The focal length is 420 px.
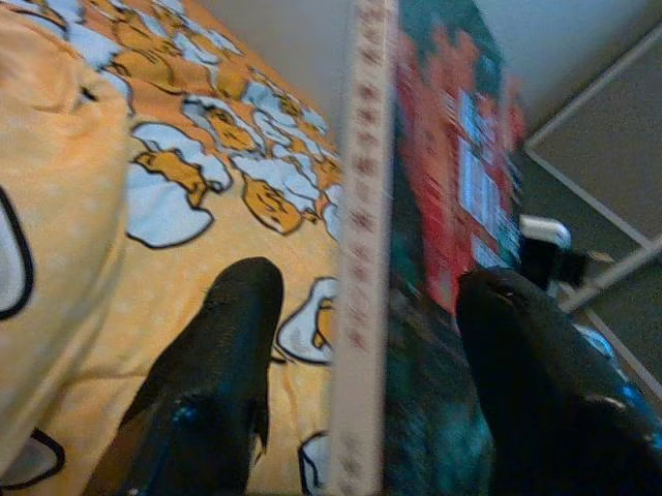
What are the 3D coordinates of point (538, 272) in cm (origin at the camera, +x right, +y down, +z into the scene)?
(12.0, 1.5, 25.5)

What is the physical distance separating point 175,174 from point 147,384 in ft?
1.589

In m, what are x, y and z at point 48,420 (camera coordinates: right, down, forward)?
(-0.186, 0.110, 0.264)

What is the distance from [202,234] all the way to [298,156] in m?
0.471

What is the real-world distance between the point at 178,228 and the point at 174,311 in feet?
0.364

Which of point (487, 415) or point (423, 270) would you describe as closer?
point (487, 415)

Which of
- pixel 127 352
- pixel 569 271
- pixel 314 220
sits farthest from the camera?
pixel 314 220

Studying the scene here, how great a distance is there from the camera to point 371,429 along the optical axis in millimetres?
77

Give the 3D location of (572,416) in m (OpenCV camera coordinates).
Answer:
(0.033, 0.024, 0.060)

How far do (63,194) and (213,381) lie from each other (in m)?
0.286

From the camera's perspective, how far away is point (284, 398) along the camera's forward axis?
41.9 centimetres

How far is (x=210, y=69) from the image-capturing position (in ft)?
2.835

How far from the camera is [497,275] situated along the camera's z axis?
0.293ft

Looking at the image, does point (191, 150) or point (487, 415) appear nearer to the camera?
point (487, 415)

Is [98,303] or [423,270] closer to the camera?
[423,270]

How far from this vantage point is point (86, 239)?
11.02 inches

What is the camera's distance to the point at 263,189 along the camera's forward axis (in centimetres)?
65.6

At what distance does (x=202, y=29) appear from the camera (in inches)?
43.58

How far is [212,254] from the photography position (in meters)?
0.458

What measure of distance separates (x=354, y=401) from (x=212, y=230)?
43.8 cm

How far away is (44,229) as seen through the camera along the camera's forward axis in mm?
258

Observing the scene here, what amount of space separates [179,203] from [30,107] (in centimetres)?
17.1

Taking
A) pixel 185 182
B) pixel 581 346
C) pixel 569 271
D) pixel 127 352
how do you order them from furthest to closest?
pixel 185 182
pixel 127 352
pixel 569 271
pixel 581 346
